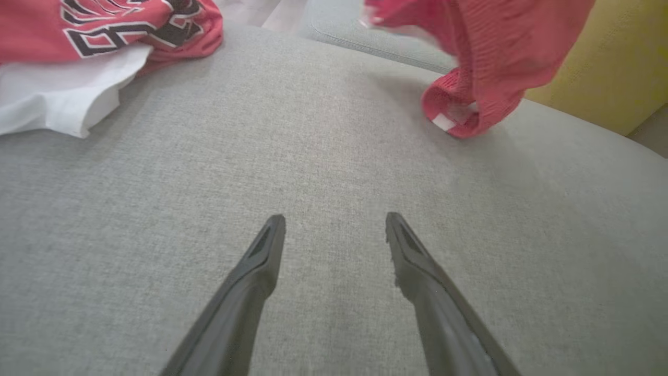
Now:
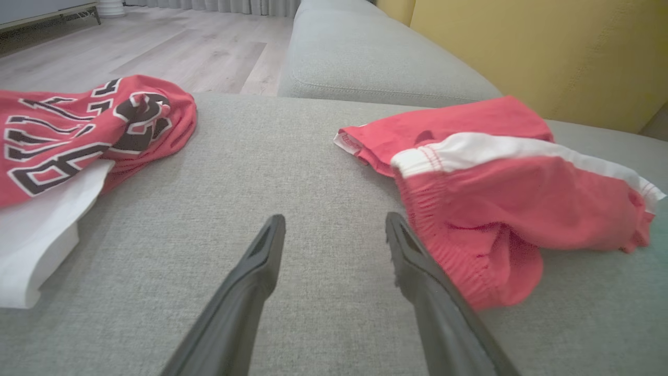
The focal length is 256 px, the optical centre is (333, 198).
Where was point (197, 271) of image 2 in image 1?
[226, 142]
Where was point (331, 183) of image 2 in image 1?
[344, 104]
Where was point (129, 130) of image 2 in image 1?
[171, 20]
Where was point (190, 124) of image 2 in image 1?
[218, 36]
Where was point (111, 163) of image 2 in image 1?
[151, 48]
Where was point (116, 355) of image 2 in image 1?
[156, 186]
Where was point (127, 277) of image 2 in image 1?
[165, 136]
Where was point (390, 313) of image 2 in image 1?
[383, 197]
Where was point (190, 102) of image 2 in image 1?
[220, 16]
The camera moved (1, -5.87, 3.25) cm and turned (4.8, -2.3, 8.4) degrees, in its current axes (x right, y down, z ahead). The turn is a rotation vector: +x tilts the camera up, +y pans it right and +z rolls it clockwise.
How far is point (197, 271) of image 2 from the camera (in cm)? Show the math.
Same point in image 1: (226, 142)
Lens distortion: small
Without the rotation = (226, 142) rotated by (-4.8, 2.3, -8.4) degrees = (234, 180)
Disparity in y = 180 - 271 = -91 px
Pixels from centre = 180 - 198 = -18 px
Depth = (focal length * move down - pixels from centre * move ahead) / disparity = (256 * (-5.87) - (-18) * 3.25) / (-91) = (-1502.72 - (-58.5)) / (-91) = -1444.22 / (-91) = 15.9 cm
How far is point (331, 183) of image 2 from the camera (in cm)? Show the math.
Same point in image 1: (344, 104)
Lens distortion: small
Without the rotation = (344, 104) rotated by (-4.8, 2.3, -8.4) degrees = (342, 126)
Disparity in y = 126 - 183 = -57 px
Pixels from centre = 126 - 198 = -72 px
Depth = (focal length * move down - pixels from centre * move ahead) / disparity = (256 * (-5.87) - (-72) * 3.25) / (-57) = (-1502.72 - (-234)) / (-57) = -1268.72 / (-57) = 22.3 cm
